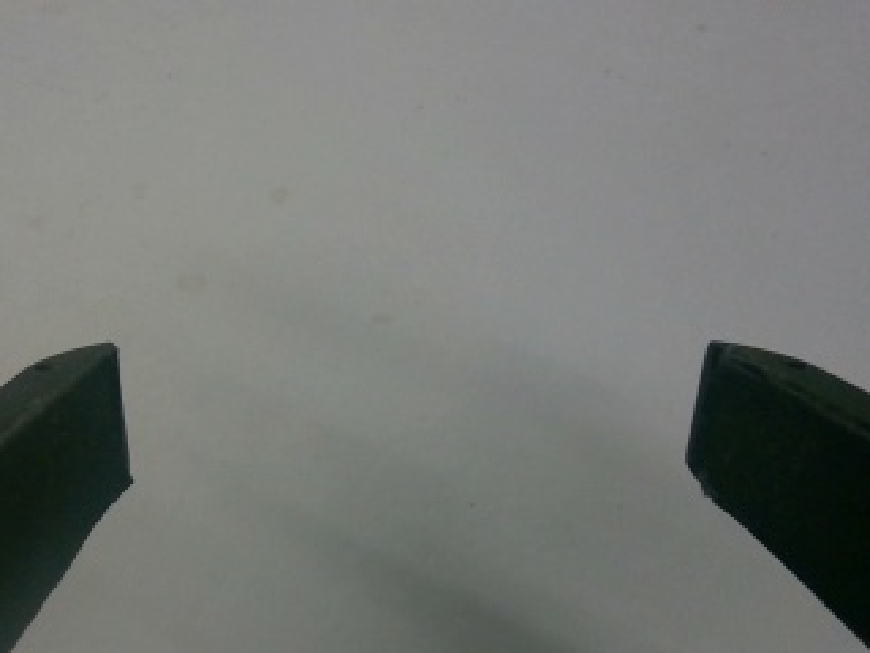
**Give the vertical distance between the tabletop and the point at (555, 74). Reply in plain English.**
Measured up from the tabletop, the point at (555, 74) is at 0.0 cm.

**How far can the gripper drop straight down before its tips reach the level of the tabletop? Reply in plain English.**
To bring its tips level with the tabletop, the hand must descend 4.1 cm.

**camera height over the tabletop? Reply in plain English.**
The camera is 14.0 cm above the tabletop.

